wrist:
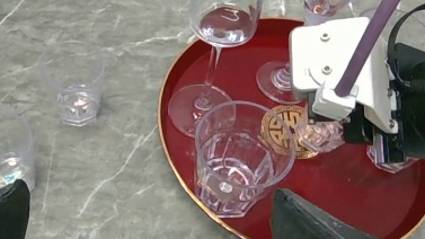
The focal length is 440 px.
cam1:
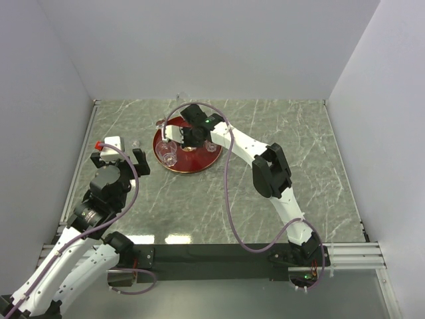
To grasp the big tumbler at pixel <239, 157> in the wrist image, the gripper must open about 8.1 cm.
